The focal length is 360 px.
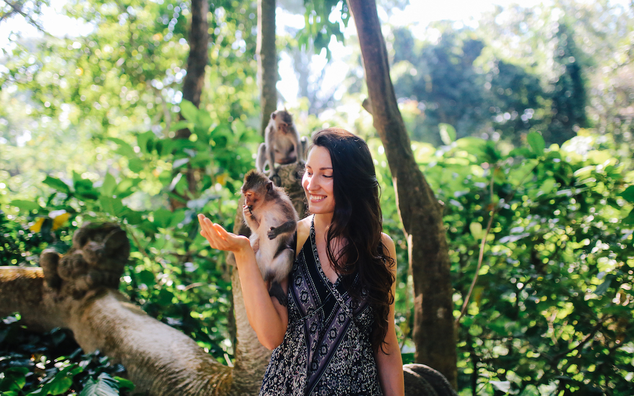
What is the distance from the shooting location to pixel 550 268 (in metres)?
2.42

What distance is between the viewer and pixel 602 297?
1.99 m

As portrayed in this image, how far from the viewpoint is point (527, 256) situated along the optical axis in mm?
2590

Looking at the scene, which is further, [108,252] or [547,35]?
[547,35]

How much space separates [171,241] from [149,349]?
80.0 inches

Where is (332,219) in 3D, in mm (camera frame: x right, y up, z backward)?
(54, -78, -1274)

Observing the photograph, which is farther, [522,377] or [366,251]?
[522,377]

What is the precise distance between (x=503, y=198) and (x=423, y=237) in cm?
99

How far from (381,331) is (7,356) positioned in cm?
247

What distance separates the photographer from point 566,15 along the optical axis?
16.5 metres

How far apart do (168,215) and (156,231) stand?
0.16 metres

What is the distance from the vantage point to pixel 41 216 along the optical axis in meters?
2.84

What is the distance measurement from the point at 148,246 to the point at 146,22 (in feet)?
19.1

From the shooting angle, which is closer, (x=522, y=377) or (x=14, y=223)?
(x=522, y=377)

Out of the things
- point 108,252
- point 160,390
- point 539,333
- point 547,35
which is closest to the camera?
point 160,390

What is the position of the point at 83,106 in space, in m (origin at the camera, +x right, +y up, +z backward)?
(-4.58, 1.79, -7.09)

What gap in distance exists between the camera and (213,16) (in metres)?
6.23

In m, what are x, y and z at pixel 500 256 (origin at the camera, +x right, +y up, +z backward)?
(1.35, -0.43, -2.66)

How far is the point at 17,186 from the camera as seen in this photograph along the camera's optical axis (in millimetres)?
6367

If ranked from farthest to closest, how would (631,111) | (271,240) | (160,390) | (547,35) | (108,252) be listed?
(547,35) > (631,111) > (108,252) > (160,390) > (271,240)

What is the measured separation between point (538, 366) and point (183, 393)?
200cm

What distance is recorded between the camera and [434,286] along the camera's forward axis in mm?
1953

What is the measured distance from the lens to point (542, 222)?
2.56 meters
